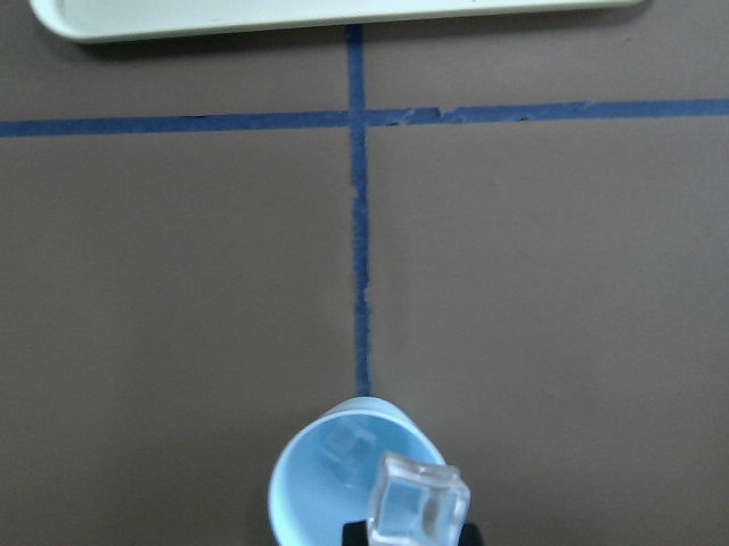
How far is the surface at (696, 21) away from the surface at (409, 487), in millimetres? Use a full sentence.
The 3D distance between the surface at (696, 21) and the surface at (409, 487) comes to 316mm.
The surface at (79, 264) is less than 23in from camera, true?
yes
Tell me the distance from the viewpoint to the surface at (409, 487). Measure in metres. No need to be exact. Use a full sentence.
From the viewpoint of this photo, the surface at (409, 487) is 0.15m away.
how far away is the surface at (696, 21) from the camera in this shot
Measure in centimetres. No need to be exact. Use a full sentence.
The depth of the surface at (696, 21) is 31cm.
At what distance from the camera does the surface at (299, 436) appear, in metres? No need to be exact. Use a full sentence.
From the viewpoint of this photo, the surface at (299, 436) is 0.22m away.
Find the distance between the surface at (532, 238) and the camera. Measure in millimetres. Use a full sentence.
The distance between the lens and the surface at (532, 238) is 305mm.
